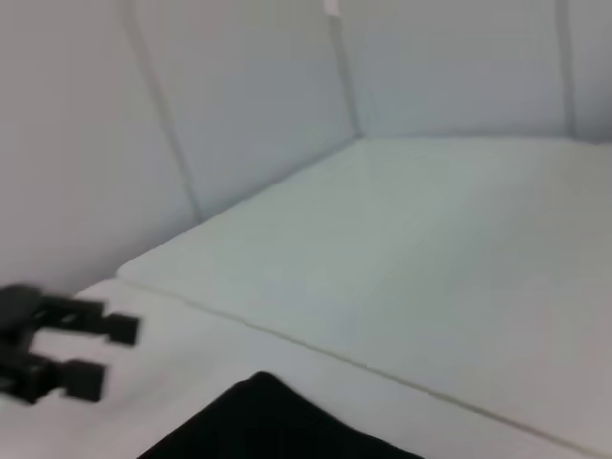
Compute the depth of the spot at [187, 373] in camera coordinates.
About 53.8 cm.
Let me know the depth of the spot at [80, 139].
I'd estimate 78.4 cm.
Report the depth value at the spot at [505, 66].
Estimated at 90.9 cm.
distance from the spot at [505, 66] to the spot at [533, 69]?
roughly 4.3 cm
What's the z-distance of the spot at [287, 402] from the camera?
Roughly 46.8 cm.
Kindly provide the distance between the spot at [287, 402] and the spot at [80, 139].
Around 50.2 cm.
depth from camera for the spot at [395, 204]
I'd say 81.3 cm.
